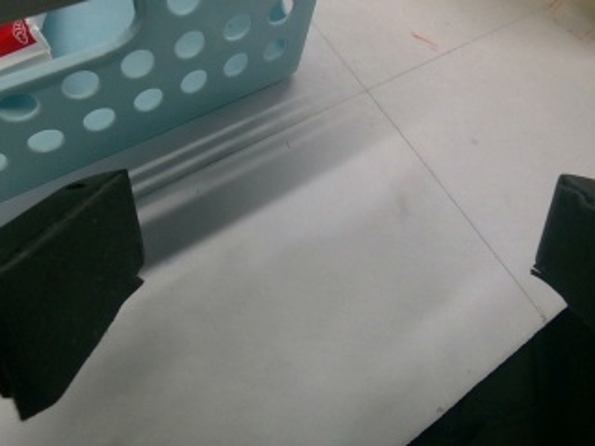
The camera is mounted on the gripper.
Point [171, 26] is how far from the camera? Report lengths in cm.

about 10.2 cm

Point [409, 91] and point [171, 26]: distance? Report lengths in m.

about 0.100 m

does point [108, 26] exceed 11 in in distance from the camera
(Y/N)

N

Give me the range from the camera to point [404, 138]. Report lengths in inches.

about 6.1 in

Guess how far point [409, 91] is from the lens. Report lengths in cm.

about 16.4 cm

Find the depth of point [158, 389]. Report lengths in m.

about 0.113 m

